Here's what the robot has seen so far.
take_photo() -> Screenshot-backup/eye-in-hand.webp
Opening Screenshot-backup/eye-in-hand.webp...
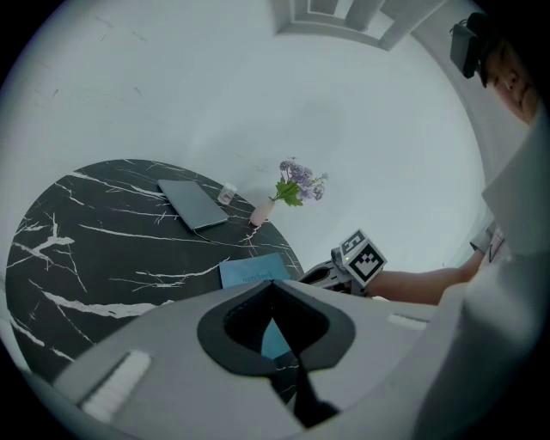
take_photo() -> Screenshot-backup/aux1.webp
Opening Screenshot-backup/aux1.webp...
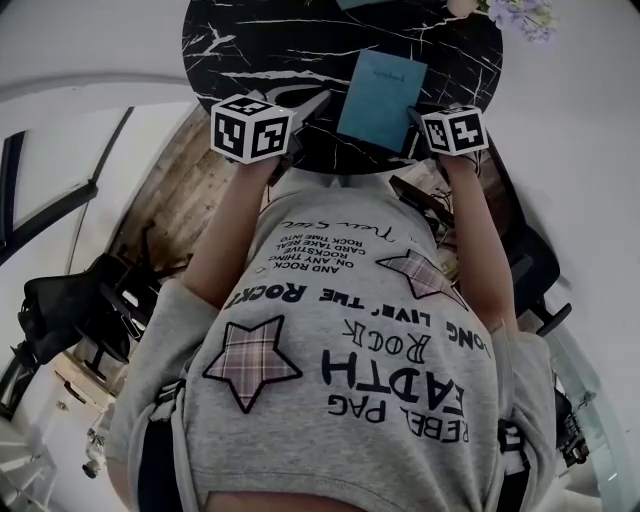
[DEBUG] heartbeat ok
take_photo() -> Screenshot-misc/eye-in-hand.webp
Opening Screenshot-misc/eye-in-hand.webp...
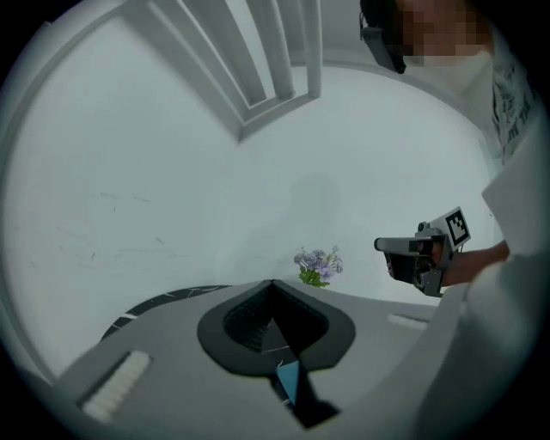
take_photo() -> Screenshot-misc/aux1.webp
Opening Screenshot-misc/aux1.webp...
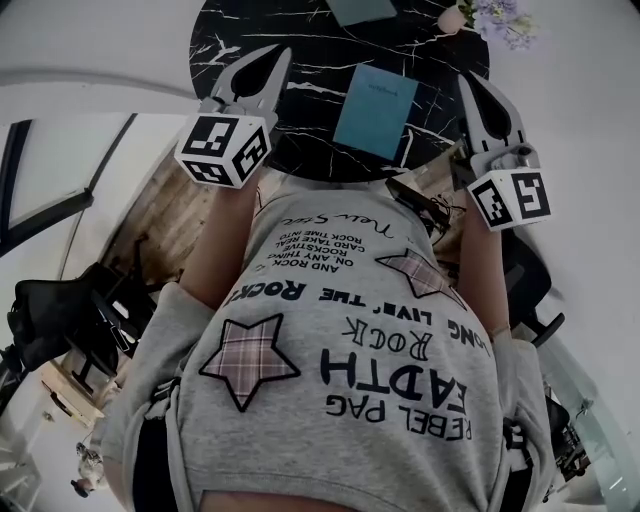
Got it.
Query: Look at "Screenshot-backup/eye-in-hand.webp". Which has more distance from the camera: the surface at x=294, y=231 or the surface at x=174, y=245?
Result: surface at x=294, y=231
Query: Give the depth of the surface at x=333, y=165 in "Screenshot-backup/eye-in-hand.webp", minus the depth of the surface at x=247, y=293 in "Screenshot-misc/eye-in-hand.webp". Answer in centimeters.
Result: 48.7
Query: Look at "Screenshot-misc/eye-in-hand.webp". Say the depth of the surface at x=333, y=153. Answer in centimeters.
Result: 66.4
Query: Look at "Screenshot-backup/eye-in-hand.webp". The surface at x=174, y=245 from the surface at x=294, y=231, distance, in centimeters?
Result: 55.1
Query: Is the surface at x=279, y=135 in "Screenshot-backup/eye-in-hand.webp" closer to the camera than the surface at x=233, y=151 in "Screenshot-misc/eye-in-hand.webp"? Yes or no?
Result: yes
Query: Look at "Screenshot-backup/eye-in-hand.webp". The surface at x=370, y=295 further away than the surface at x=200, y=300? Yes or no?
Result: yes
